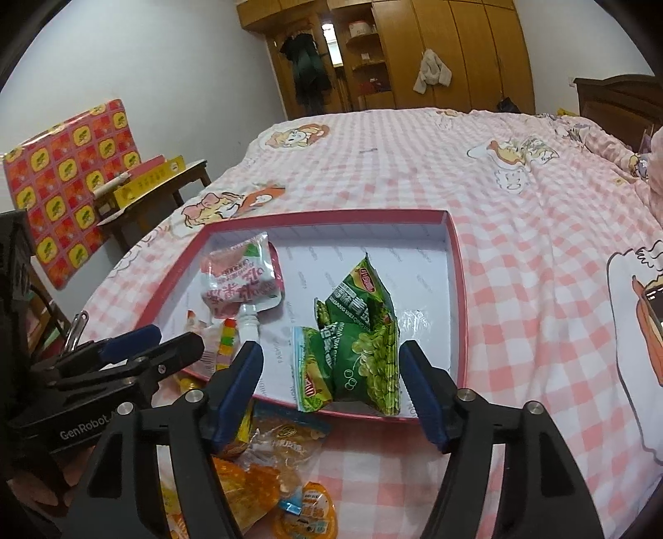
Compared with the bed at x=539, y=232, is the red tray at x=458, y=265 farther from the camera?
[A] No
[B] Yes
[A]
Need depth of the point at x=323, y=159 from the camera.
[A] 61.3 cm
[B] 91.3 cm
[A]
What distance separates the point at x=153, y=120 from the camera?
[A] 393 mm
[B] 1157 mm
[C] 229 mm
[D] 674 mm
[B]
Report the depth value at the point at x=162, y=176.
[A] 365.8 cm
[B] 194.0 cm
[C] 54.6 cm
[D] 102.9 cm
[D]
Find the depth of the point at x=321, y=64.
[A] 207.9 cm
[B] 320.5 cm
[A]
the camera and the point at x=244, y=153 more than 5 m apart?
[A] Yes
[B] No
[B]
